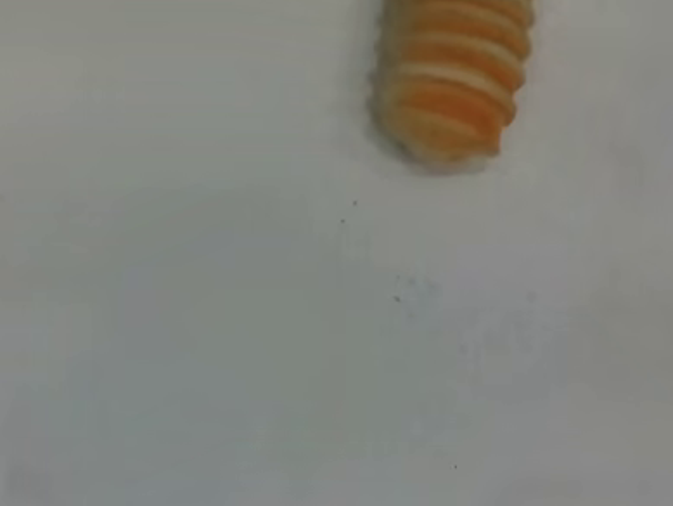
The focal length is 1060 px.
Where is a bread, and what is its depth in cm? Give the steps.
Pixel: (455, 47)
Opposite edges: (381, 47), (523, 65)
Size in pixels = sqrt((523 - 381)^2 + (65 - 47)^2) = 143 px
Actual size ≈ 6.3 cm
Depth = focal length * actual size / size in pixels = 1060 * 6.3 / 143 = 46.7 cm
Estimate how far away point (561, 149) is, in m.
0.490
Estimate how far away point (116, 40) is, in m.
0.486
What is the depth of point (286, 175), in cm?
47.6
